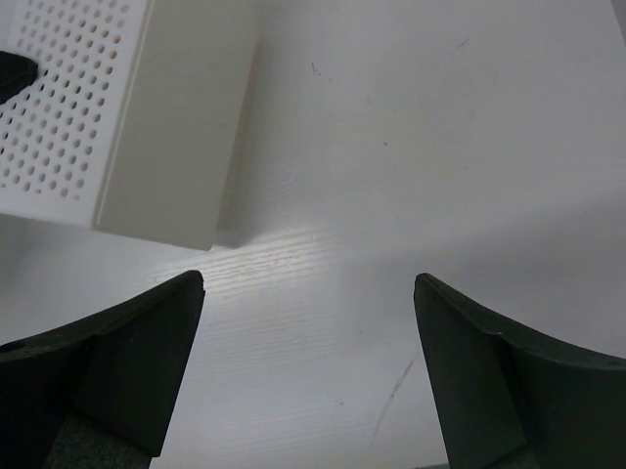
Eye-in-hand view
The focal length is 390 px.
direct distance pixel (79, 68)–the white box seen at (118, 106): 3.7 cm
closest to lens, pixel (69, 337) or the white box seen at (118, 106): Pixel (69, 337)
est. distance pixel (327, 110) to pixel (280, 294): 15.9 cm
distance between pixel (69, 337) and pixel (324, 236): 24.4 cm
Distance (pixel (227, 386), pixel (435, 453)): 17.7 cm
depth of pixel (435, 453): 29.5 cm
